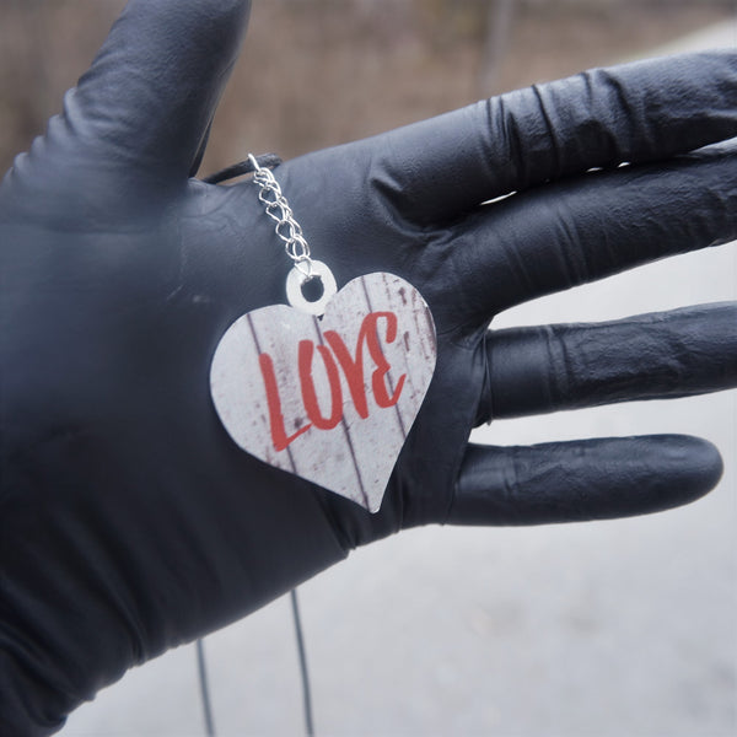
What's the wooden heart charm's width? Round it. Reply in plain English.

The true width of the wooden heart charm is 0.05 m.

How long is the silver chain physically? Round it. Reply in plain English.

The longest measurement of the silver chain is around 0.03 m.

